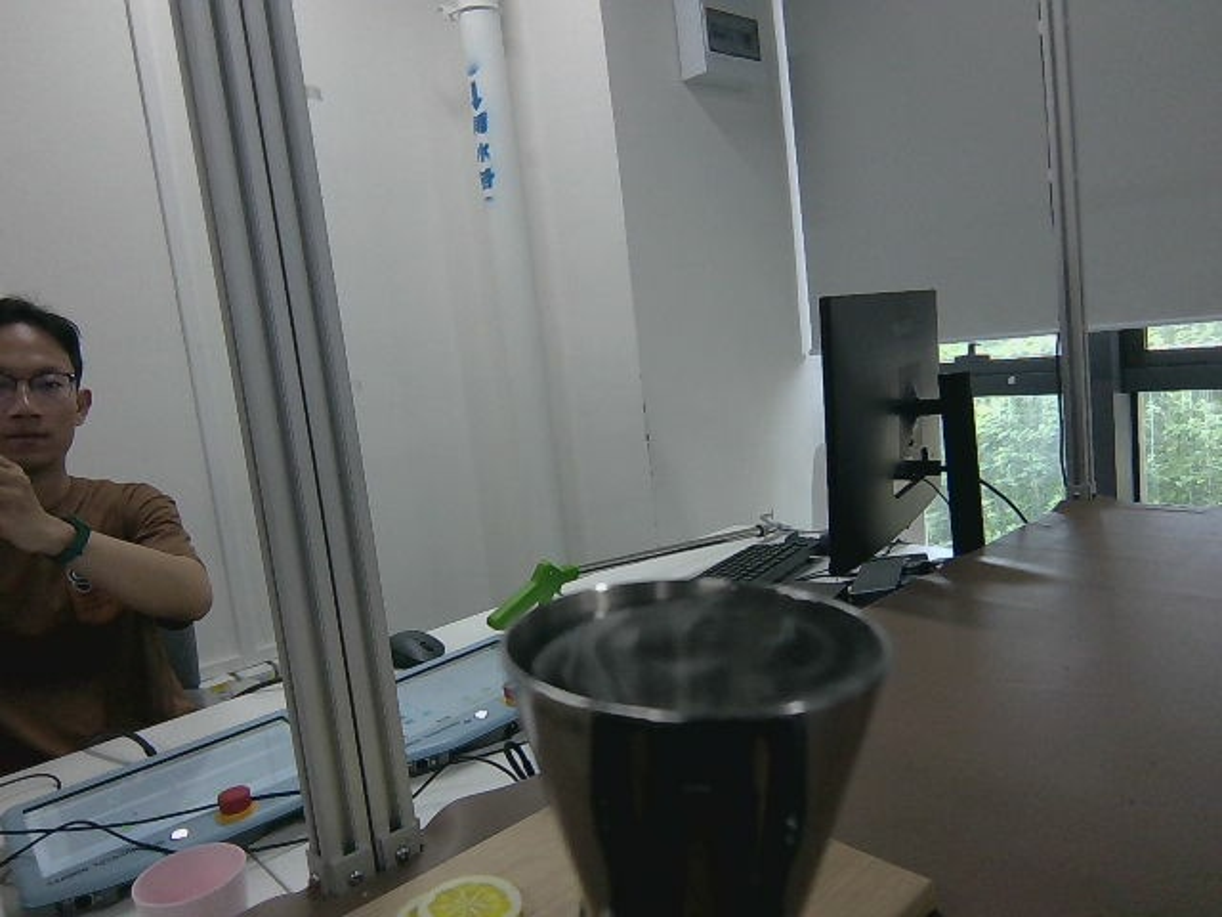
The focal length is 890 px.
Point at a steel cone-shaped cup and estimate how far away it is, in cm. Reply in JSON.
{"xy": [753, 667], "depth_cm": 12.7}
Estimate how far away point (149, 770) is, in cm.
92.7
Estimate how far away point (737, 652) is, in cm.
12.9
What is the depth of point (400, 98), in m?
2.70
